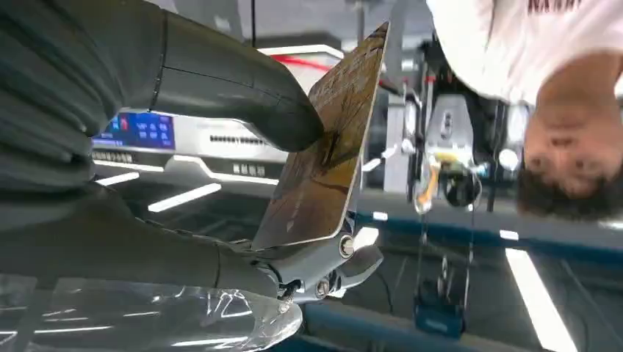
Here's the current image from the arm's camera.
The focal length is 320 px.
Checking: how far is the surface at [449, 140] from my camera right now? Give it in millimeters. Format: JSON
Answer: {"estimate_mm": 1651}
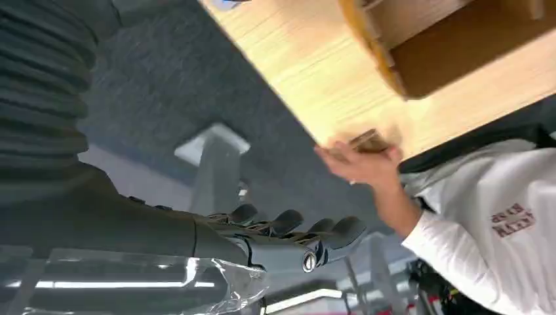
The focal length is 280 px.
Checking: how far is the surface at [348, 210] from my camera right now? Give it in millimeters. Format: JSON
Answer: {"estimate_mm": 2806}
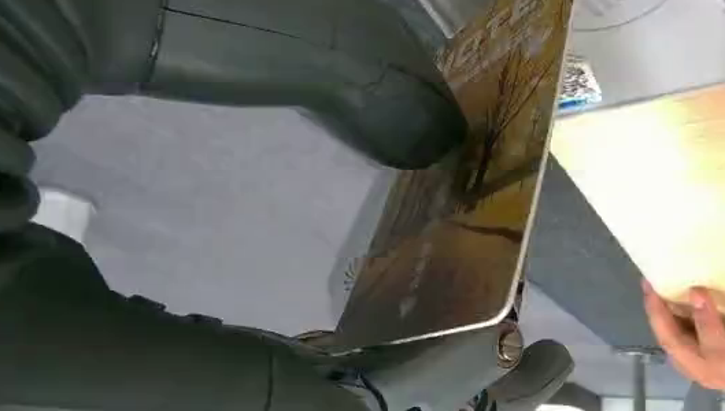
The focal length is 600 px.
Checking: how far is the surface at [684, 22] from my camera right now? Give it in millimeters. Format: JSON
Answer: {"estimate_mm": 131}
